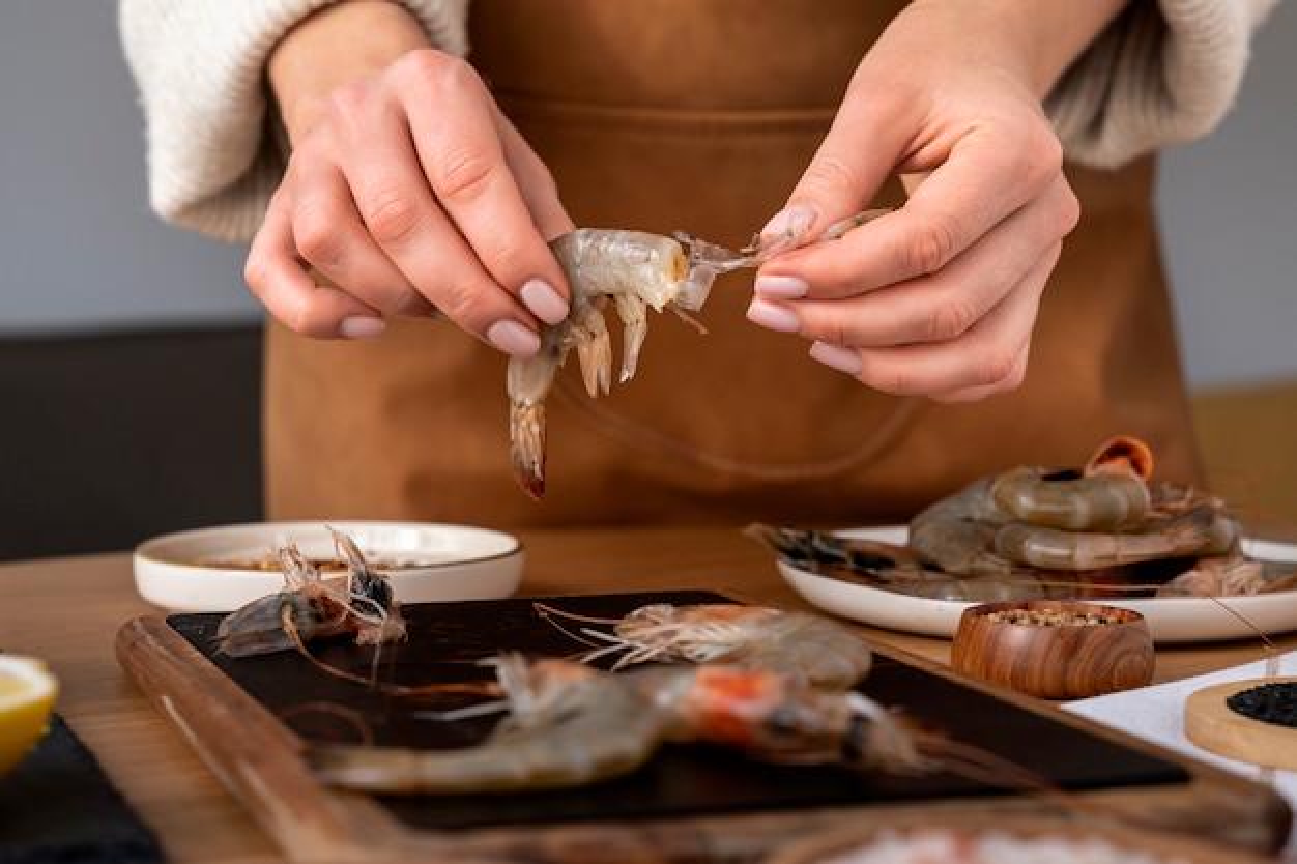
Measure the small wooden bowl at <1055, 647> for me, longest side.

6.6cm

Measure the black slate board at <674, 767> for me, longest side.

29.8cm

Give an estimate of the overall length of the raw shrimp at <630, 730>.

15.9cm

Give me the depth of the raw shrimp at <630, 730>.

77.6cm

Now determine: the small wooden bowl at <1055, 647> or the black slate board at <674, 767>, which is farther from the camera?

The small wooden bowl

